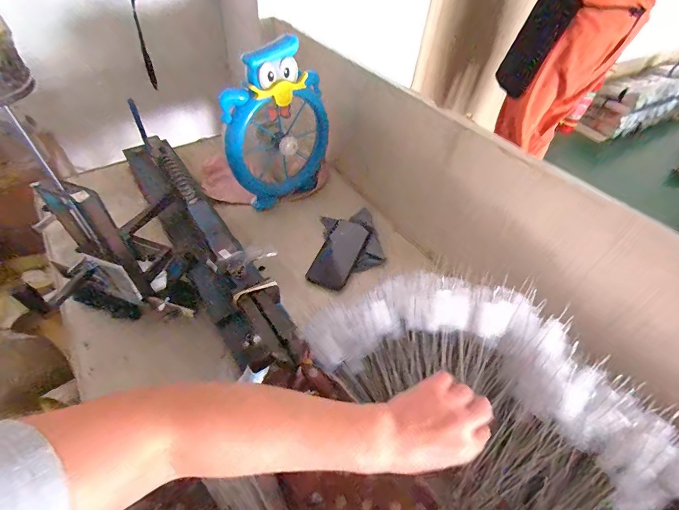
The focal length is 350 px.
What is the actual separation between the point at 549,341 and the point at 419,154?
0.569m

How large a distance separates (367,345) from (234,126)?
0.454 metres

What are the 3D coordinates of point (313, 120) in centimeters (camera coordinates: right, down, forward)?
(-5.5, -28.6, 73.8)

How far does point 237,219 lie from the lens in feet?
2.605

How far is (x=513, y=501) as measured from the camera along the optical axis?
403 millimetres

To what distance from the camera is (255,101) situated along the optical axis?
61.7cm

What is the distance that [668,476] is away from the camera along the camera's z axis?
1.218 ft

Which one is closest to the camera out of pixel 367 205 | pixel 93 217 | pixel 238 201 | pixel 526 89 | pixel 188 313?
pixel 93 217

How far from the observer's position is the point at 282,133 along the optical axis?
708 millimetres

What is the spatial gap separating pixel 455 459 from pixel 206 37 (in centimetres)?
123.9

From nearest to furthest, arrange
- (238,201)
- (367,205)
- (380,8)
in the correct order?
1. (238,201)
2. (367,205)
3. (380,8)

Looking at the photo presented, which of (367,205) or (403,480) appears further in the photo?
(367,205)

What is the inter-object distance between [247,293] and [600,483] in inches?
17.54

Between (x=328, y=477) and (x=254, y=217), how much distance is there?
564 millimetres

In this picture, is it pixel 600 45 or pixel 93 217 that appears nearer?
pixel 93 217

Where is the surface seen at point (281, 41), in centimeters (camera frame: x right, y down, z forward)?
(-10.3, -38.1, 61.9)

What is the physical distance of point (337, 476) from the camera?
15.61 inches

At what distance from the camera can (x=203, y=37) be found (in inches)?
41.48

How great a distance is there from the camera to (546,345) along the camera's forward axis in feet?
1.338

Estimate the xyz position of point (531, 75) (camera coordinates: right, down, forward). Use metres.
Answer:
(0.807, -0.753, 1.458)

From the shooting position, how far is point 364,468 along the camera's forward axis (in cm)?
30.6

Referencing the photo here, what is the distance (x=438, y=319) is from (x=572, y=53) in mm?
1442

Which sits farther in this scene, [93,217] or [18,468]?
[93,217]
